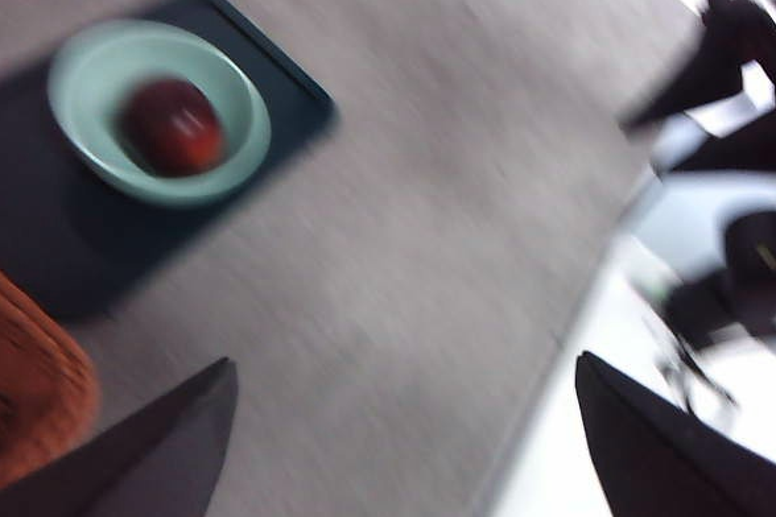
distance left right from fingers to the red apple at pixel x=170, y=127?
left: 5.9 in

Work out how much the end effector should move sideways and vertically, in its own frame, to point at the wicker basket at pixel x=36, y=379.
left: 7.2 in and down: 4.0 in

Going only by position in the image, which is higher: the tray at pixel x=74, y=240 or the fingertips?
the tray at pixel x=74, y=240

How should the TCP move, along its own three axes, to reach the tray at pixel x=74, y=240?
left: 8.3 in, down: 2.7 in and forward: 9.6 in

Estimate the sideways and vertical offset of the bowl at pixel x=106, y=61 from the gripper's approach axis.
left: 7.9 in and up: 1.4 in

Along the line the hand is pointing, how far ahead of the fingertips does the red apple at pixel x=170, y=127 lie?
10.7 in

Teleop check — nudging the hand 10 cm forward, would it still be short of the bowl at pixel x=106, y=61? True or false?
true

